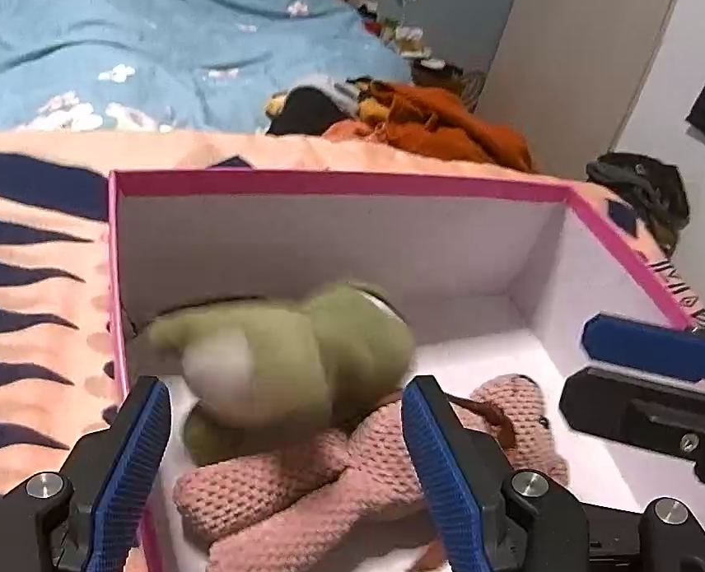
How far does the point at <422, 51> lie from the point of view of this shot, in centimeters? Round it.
202
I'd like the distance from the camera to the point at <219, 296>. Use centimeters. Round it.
27
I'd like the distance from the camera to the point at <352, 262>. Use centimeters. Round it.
29
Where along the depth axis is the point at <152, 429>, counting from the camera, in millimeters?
100
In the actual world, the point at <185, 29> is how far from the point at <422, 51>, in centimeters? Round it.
123
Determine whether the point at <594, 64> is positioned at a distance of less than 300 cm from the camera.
Yes.
